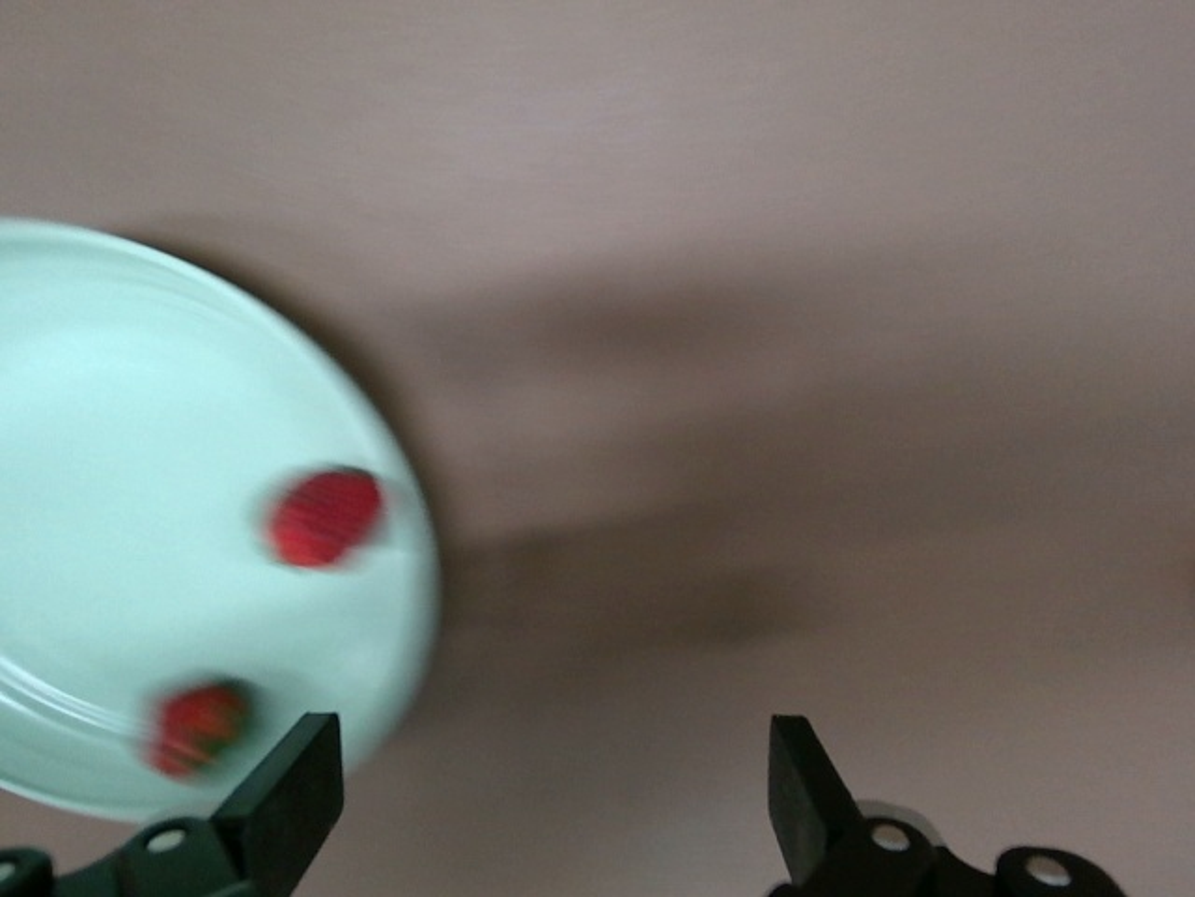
Query: How wide does the hand have to open to take the red strawberry at pixel x=325, y=514?
Result: 0.035m
Query: What's the depth of the pale mint-green plate in this frame?
Result: 0.223m
Query: Measure the straight-line distance from the pale mint-green plate at pixel x=163, y=402 to the red strawberry at pixel x=325, y=514.
Result: 0.066m
